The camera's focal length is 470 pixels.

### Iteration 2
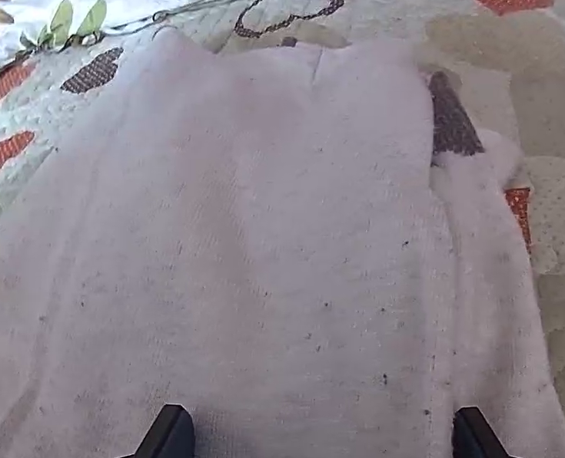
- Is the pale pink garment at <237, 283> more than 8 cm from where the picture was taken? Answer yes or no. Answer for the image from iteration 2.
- Yes

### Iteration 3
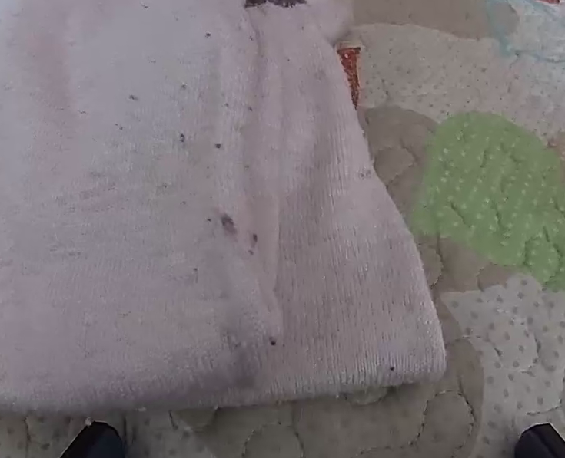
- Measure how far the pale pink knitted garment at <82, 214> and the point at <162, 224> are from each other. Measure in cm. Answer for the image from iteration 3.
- Close to 2.4 cm.
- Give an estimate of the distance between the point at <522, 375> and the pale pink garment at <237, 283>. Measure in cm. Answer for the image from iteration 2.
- Close to 8.9 cm.
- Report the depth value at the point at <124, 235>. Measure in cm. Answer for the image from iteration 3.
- It's roughly 10.0 cm from the lens.
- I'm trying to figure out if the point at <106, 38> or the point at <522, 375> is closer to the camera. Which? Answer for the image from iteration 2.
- The point at <522, 375> is closest.
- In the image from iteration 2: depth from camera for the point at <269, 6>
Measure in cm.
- That's 42.4 cm.
